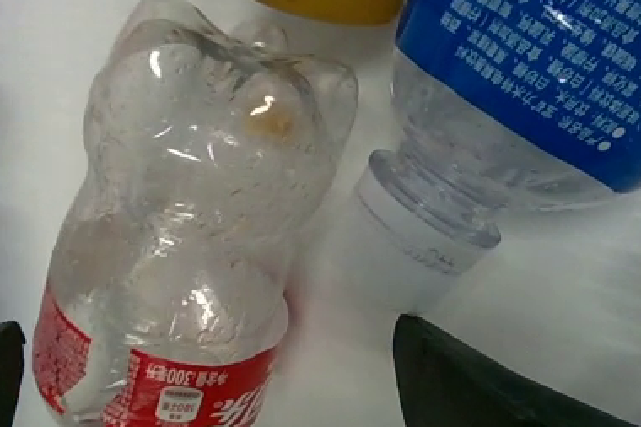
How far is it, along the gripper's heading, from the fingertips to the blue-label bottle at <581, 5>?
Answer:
0.012 metres
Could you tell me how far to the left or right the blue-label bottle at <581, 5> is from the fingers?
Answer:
0.059 metres to the right
